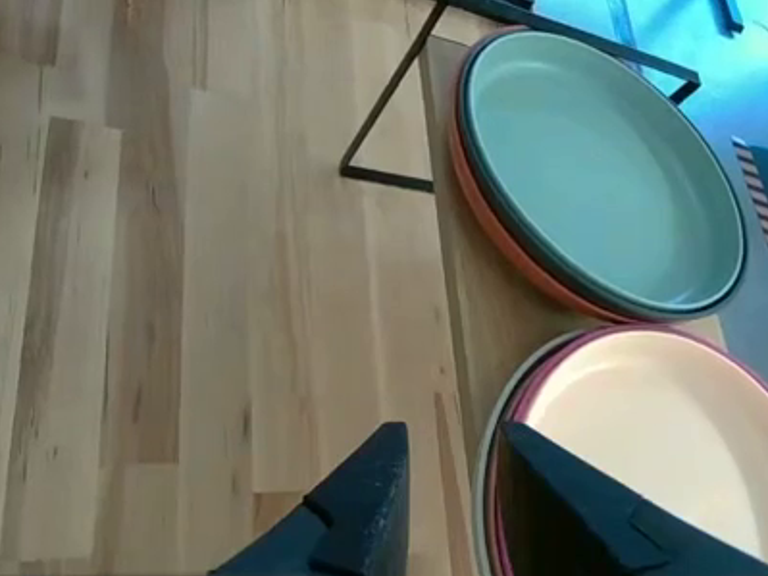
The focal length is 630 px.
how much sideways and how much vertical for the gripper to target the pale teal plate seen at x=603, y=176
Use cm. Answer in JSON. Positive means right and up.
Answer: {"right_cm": 10.7, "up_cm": 1.7}
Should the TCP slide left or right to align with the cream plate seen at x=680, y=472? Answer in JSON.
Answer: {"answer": "right"}
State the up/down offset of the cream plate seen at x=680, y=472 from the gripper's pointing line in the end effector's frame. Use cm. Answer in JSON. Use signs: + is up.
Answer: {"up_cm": -11.4}
